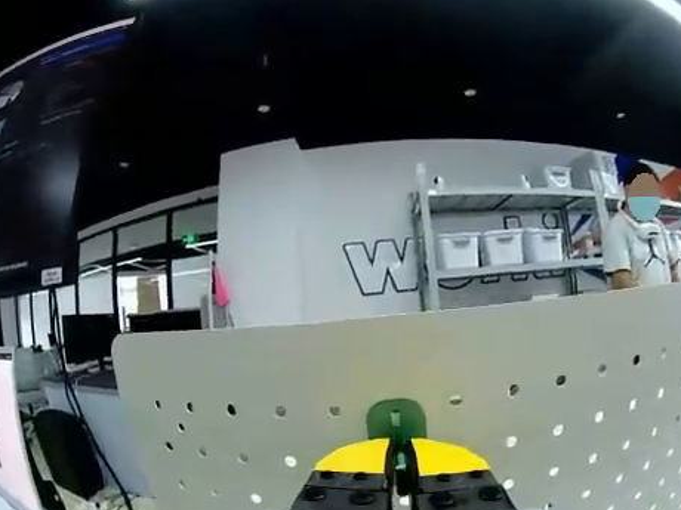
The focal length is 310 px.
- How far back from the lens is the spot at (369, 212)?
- Approx. 2705 millimeters
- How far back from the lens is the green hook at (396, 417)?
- Approx. 113 millimeters
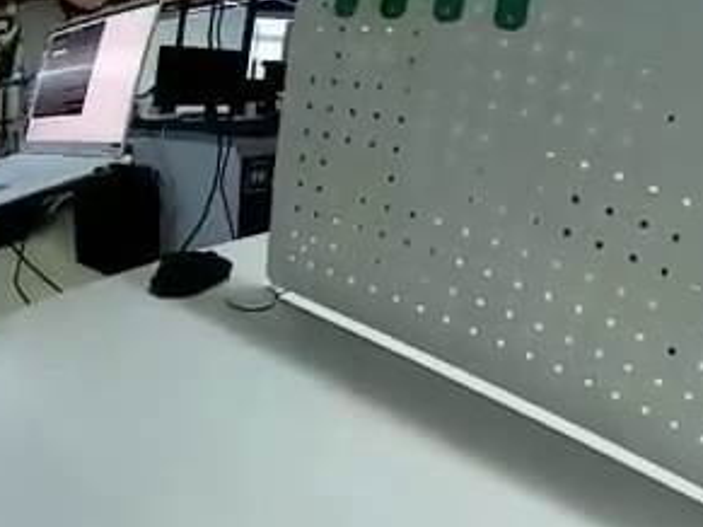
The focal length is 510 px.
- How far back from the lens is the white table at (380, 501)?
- Approx. 282 millimeters
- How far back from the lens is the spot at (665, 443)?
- Approx. 315 millimeters
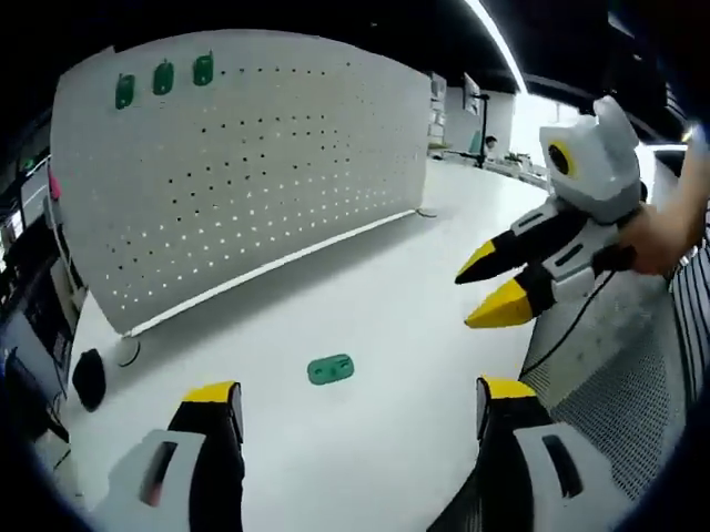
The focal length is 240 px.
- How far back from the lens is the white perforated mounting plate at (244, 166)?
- Approx. 262 millimeters
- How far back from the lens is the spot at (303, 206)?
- Approx. 358 millimeters
